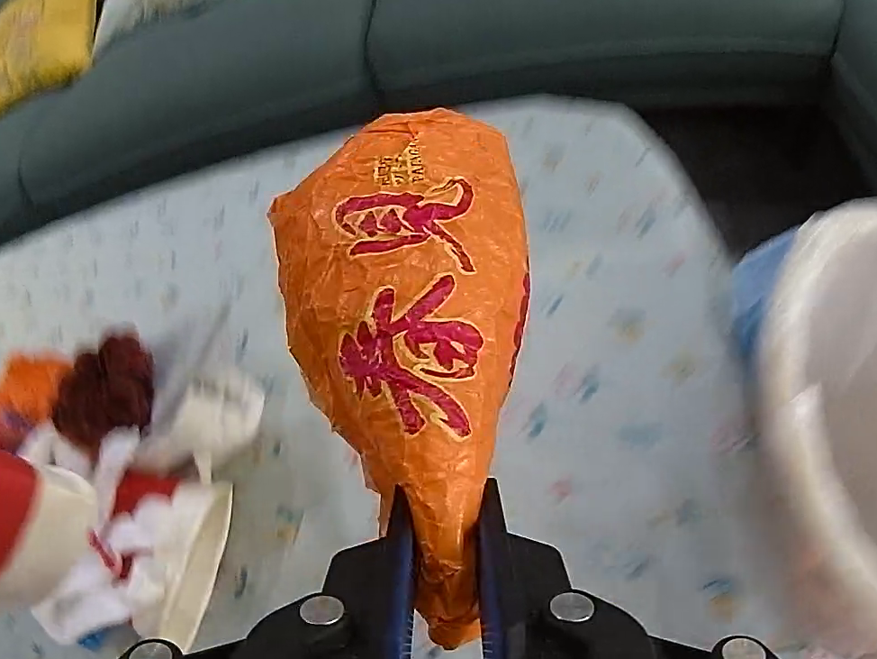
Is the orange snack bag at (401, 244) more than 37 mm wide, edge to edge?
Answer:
Yes.
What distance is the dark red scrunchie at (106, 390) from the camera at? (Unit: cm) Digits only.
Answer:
24.7
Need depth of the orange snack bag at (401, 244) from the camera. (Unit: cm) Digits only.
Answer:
12.8
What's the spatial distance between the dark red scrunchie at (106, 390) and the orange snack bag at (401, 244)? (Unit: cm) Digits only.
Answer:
20.7
